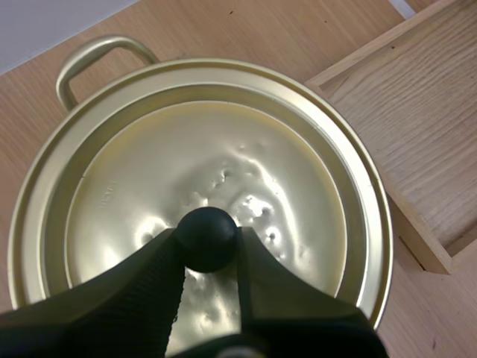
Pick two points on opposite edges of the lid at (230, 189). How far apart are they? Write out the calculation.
Physical span: about 16.7 cm
Edges: (28, 178), (385, 198)
Apparent span = sqrt((385 - 28)^2 + (198 - 178)^2) = 358 px
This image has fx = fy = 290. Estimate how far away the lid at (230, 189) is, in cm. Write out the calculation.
Distance = focal length * physical span / apparent span = 290 * 16.7 / 358 = 13.5 cm
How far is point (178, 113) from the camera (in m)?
0.144
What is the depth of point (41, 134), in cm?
22.0
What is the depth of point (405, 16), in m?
0.251
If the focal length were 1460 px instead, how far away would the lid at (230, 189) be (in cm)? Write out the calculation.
Distance = focal length * physical span / apparent span = 1460 * 16.7 / 358 = 68.1 cm
